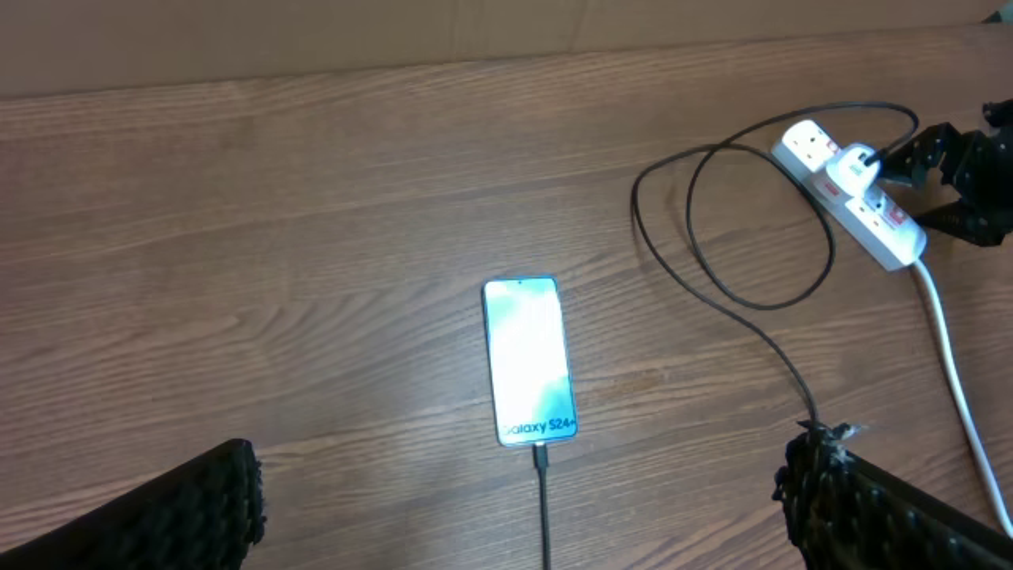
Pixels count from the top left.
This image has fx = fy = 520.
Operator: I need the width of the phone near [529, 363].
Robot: 76 millimeters
